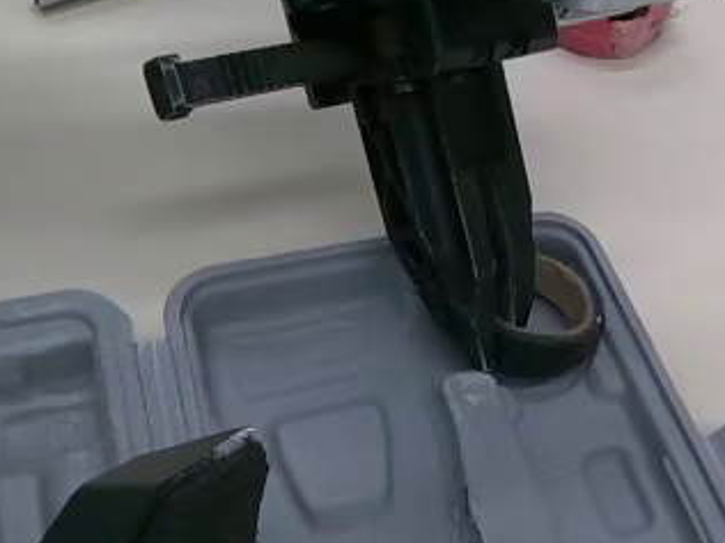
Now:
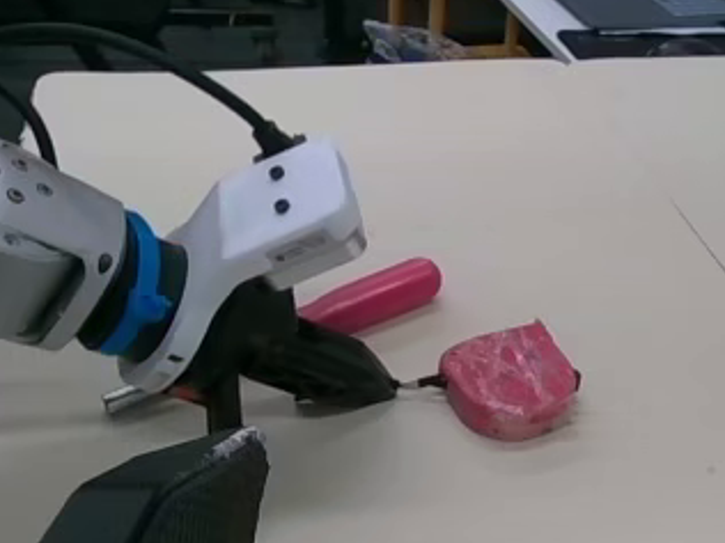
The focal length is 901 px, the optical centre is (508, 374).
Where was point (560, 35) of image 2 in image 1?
out of view
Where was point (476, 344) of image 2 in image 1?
out of view
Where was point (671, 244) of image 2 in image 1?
out of view
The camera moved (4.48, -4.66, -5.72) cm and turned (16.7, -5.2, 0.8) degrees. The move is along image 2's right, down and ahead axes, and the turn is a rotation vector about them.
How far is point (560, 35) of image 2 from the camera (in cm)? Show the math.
In image 1: out of view, so can't triangulate
Estimated depth ~ 98.7 cm
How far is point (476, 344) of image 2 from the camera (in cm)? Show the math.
In image 1: out of view, so can't triangulate
Estimated depth ~ 42.5 cm
